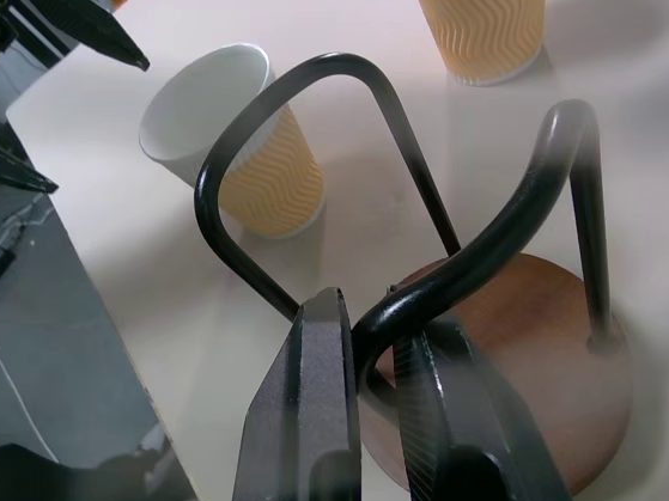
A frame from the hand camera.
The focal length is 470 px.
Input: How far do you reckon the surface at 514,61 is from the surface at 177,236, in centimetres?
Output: About 22.8 centimetres
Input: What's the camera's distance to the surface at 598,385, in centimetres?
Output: About 16.7 centimetres
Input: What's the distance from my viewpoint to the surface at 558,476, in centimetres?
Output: About 5.9 centimetres
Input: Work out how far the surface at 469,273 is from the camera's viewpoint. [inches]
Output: About 3.1 inches
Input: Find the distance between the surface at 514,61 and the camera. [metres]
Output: About 0.258 metres
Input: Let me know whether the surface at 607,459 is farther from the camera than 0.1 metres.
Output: Yes
